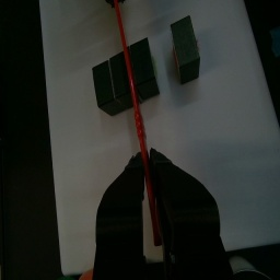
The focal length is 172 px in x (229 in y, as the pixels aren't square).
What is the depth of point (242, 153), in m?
0.17
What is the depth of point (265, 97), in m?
0.17
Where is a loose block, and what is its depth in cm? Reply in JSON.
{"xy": [185, 49], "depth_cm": 16.5}
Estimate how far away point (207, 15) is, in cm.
20.1
